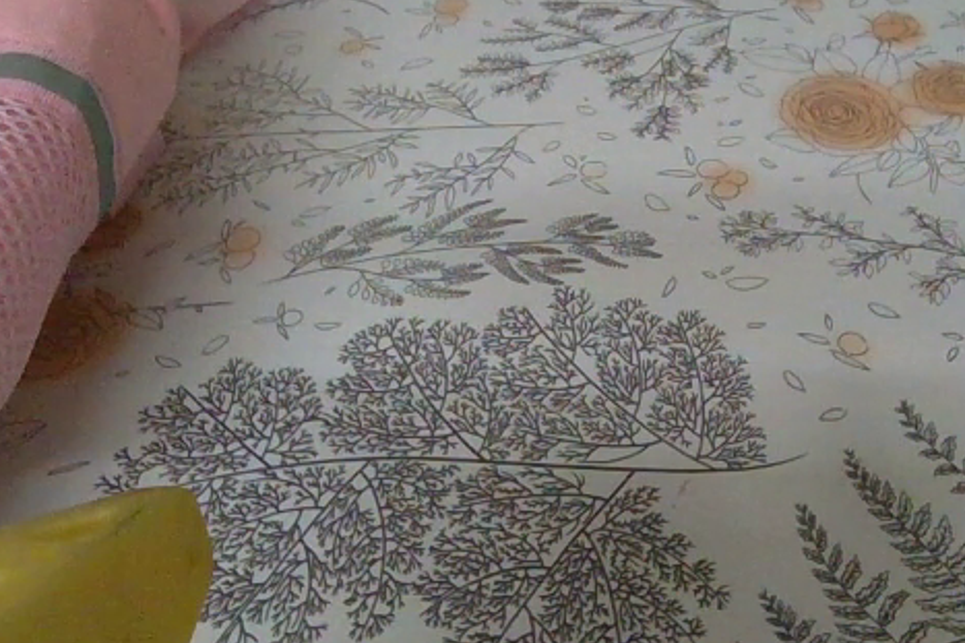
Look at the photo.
The off-center distance of the bag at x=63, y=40 from the gripper centerline is 12.7 cm to the left.
The forward distance from the fingertips along the gripper's pointing direction to the bag is 12.0 cm.
